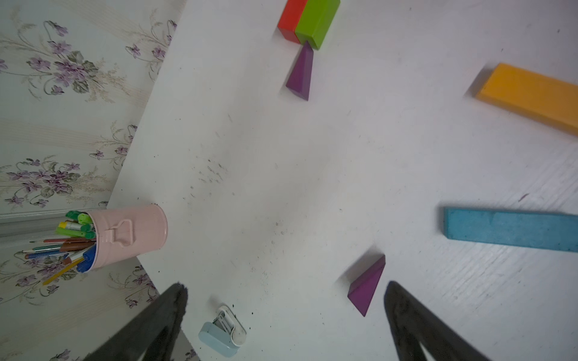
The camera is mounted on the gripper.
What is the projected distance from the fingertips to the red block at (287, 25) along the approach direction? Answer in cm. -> around 26.1 cm
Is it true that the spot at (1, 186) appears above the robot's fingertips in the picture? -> yes
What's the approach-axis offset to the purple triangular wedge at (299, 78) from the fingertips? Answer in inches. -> around 9.1 in
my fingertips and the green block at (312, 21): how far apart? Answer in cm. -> around 28.3 cm
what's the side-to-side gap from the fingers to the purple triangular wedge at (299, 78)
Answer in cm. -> right 1.9 cm
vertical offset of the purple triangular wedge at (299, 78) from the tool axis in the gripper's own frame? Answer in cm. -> up 7.7 cm
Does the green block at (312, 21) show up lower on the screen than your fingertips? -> no
